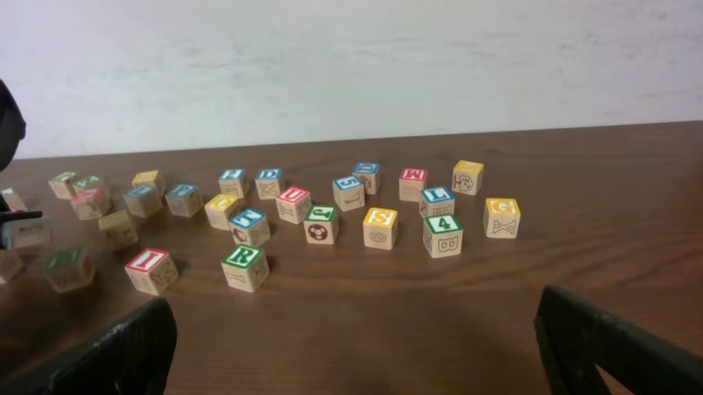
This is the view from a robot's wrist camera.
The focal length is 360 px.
In pixel coordinates, is x of the block at [152, 272] minus x of the cube at [381, 217] positive or negative?
negative
Supposing the image were spun a quarter turn four times, would the cube at [381, 217] lie to the right or left of the block at [152, 272]?
right
